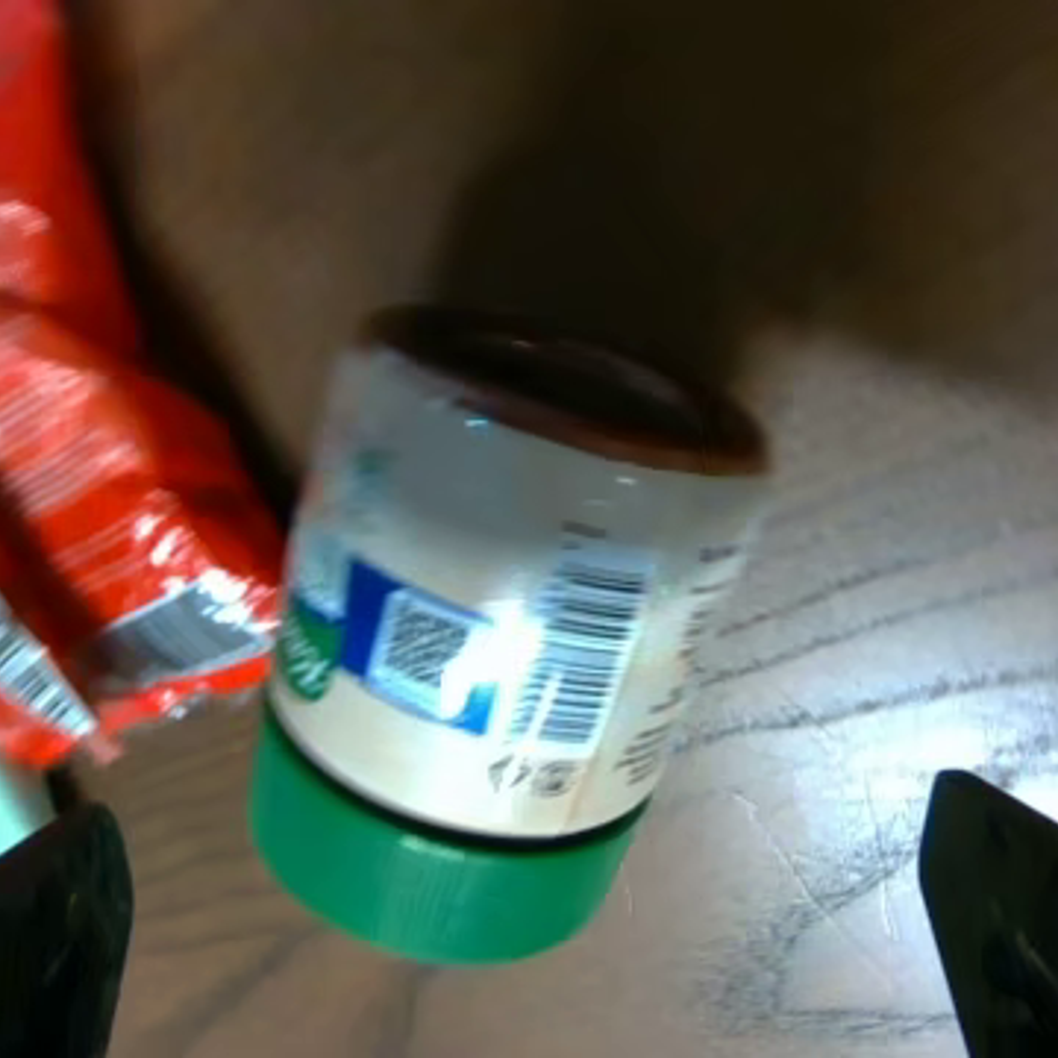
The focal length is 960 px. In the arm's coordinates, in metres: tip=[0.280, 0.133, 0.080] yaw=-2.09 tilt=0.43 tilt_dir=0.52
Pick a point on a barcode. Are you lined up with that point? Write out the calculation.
Barcode: pixel (592, 592)
Where the gripper would land: (597, 739)
Offset right in the picture ≈ 0.001 m
Offset up in the picture ≈ 0.021 m
Picture right, in the arm's axes = (cos(yaw), sin(yaw)) = (cos(-2.09), sin(-2.09)) = (-0.496, -0.868)
Picture up, in the arm's axes = (-sin(yaw), cos(yaw)) = (0.868, -0.496)
Move = offset right · picture right + offset up · picture up = 0.001 · (-0.496, -0.868) + 0.021 · (0.868, -0.496) = (0.018, -0.011) m
Goal = tip + move = (0.280, 0.133) + (0.018, -0.011) = (0.298, 0.122) m
Distance to move = √(0.018² + (-0.011)²) = 0.021 m
Lined up (within 0.02 m)? 0.021 ≥ 0.02, so no
